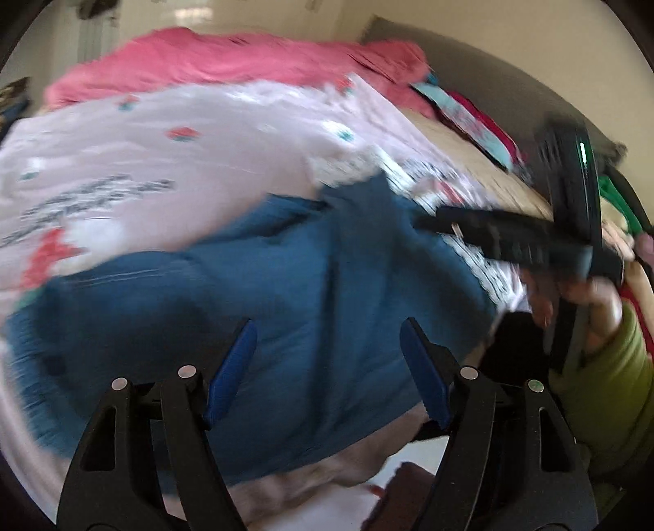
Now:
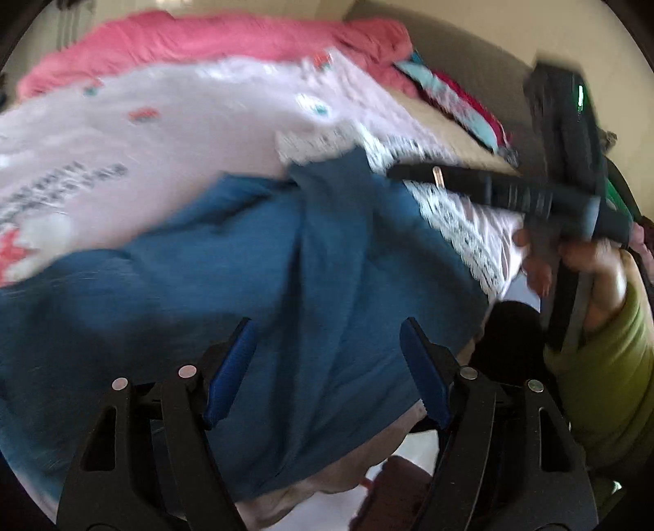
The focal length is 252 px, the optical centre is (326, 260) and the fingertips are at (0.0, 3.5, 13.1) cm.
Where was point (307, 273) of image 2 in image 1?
[341, 279]
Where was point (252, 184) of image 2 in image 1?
[291, 203]
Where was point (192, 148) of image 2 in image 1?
[232, 167]
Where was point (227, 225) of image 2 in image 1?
[275, 238]
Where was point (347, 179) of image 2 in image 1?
[372, 200]
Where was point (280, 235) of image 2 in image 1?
[318, 248]
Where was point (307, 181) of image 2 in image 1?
[338, 202]
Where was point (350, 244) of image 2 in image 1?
[377, 257]
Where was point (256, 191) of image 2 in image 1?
[295, 209]
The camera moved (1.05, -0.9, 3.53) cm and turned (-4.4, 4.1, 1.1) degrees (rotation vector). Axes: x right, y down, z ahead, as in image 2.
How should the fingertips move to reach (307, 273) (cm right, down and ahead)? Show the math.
Match in image 1: (341, 279)
Lens distortion: small
With the camera's turn undone = (341, 279) rotated by (4.4, -4.1, -1.1) degrees = (323, 259)
Parallax in x = 323 − 307 = 16 px
Pixels from centre = 323 − 326 = -3 px
Depth = (focal length × move right − pixels from centre × move ahead) ÷ parallax = (252 × 1.05 − (-3) × 3.53) ÷ 16 = (264.6 − (-10.59)) ÷ 16 = 275.19 ÷ 16 = 17.2 cm
Right of the camera = (x − centre x) × depth ÷ focal length = (307 − 326) × 17.2 ÷ 252 = -1.3 cm
Down from the camera = (y − centre y) × depth ÷ focal length = (273 − 260) × 17.2 ÷ 252 = 0.9 cm
From the fingertips = (right, down, depth) − fingertips = (-1.3, 0.9, 17.2) − (0.0, 3.5, 13.1) = (-1.3, -2.6, 4.1) cm
If I closed now, would that point be between the fingertips? no
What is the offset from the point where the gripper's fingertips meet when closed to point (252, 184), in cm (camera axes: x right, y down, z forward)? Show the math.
Match in image 1: (291, 203)
Lens distortion: too large to triangulate
Depth by eye ≈ 19.3 cm
Right of the camera ≈ -6.0 cm
Down from the camera ≈ -6.2 cm
From the fingertips = (right, down, depth) − fingertips = (-6.0, -6.2, 19.3) − (0.0, 3.5, 13.1) = (-6.0, -9.7, 6.2) cm
If I closed now, would that point be between the fingertips? no
